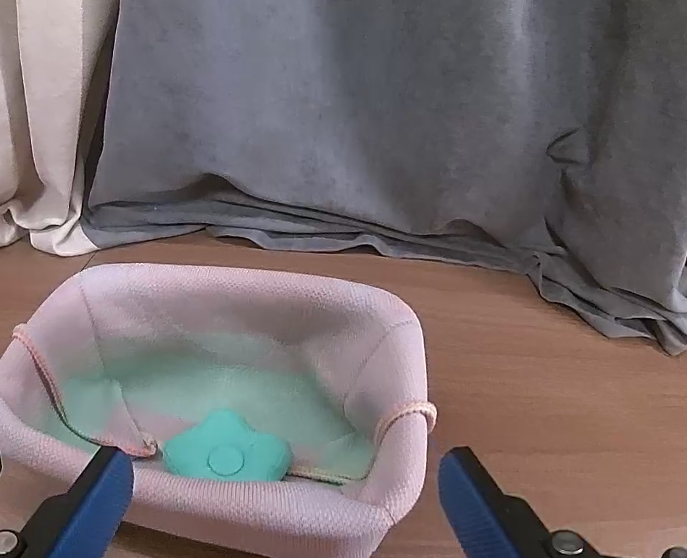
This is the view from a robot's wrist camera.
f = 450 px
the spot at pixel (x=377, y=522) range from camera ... 16.1 cm
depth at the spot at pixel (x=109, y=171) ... 42.8 cm
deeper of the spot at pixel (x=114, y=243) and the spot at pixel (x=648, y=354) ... The spot at pixel (x=114, y=243)
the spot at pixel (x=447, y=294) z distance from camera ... 46.0 cm
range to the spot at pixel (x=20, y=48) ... 29.9 cm
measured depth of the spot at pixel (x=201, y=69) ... 34.5 cm
